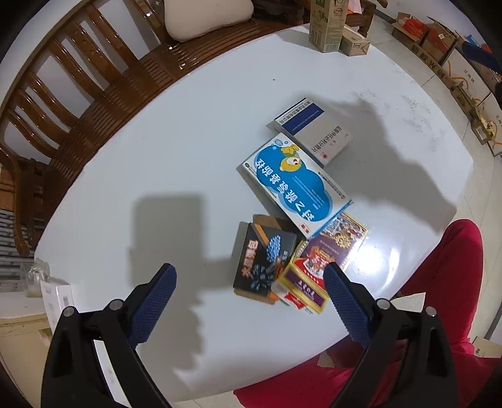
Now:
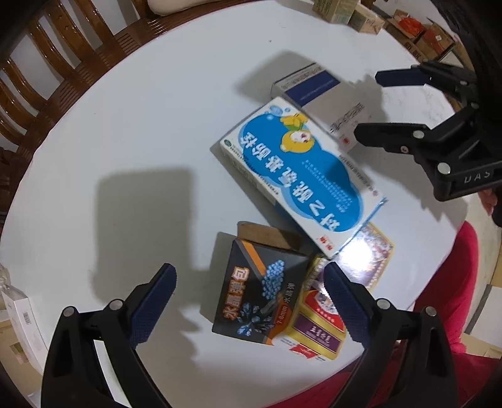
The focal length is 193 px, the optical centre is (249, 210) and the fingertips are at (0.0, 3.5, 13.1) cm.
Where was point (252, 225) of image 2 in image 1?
[261, 216]
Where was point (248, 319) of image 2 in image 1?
[257, 276]
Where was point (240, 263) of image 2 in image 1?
[253, 238]
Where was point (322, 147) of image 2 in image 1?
[306, 167]
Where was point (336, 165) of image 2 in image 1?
[315, 179]
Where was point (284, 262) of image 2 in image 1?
[280, 237]
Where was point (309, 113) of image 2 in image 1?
[298, 139]
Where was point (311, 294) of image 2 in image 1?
[300, 260]
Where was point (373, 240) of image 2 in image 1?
[347, 224]
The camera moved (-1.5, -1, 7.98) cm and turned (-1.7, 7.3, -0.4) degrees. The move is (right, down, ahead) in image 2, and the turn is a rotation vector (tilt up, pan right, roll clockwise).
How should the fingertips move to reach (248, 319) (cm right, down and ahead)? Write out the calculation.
Match in image 1: (257, 276)
Lens distortion: too large to triangulate
Depth by eye ≈ 11.5 cm
Right of the camera ≈ -0.1 cm
Down from the camera ≈ 7.3 cm
Offset = (right, down, depth) - fingertips = (-0.1, 7.3, 11.5) - (0.0, 3.5, 13.1) = (-0.1, 3.8, -1.6) cm
Between the fingers? no
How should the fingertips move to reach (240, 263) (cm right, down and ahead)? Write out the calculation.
Match in image 1: (253, 238)
Lens distortion: small
Corrected for the turn = (253, 238) rotated by (1.7, -7.3, 0.4) degrees = (228, 232)
Disparity in y = 232 - 263 = -31 px
Pixels from centre = 232 - 210 = 22 px
Depth = (focal length × move down - pixels from centre × move ahead) / disparity = (193 × (-1) - 22 × 7.98) / (-31) = (-193 - 175.56) / (-31) = -368.56 / (-31) = 11.9 cm
Right of the camera = (x - centre x) × depth / focal length = (240 - 249) × 11.9 / 193 = -0.6 cm
Down from the camera = (y - centre y) × depth / focal length = (263 - 210) × 11.9 / 193 = 3.3 cm
Offset = (right, down, depth) - fingertips = (-0.6, 3.3, 11.9) - (0.0, 3.5, 13.1) = (-0.6, -0.2, -1.2) cm
Between the fingers? yes
